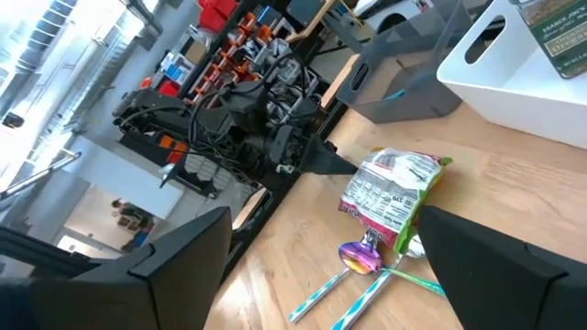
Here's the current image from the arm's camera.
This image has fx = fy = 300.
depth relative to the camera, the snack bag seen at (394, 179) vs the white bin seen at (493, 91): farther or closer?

farther

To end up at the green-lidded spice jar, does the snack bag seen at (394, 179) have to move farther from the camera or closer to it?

closer

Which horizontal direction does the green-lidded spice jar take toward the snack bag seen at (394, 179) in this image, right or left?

left

